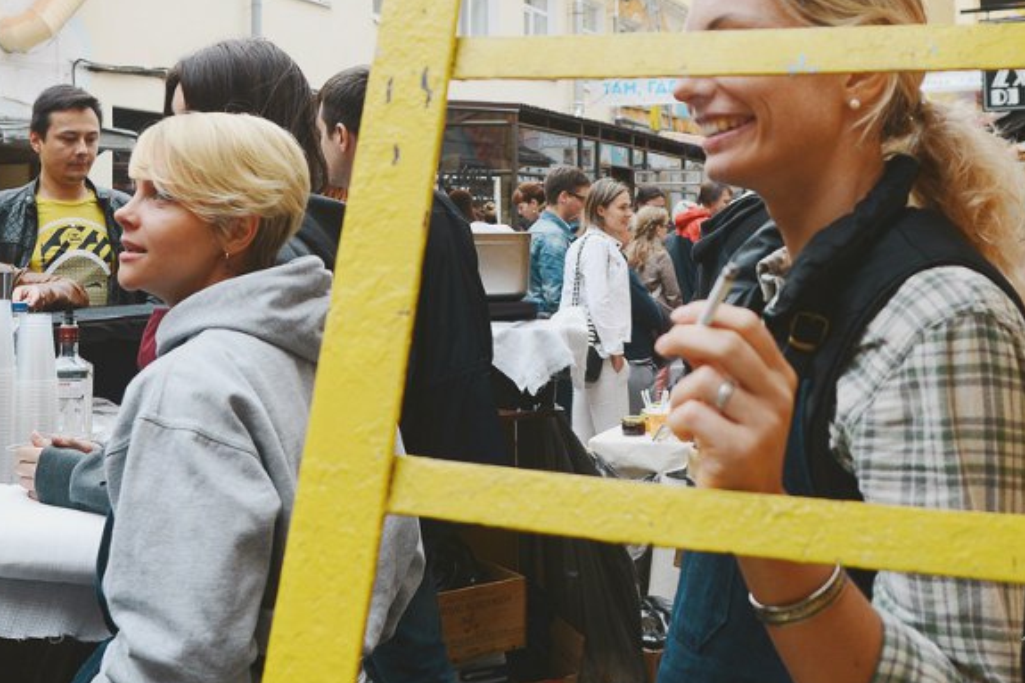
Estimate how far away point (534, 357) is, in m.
5.223
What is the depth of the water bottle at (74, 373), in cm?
327.1
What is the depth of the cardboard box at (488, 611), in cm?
406.2
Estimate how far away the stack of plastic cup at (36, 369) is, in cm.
307.6
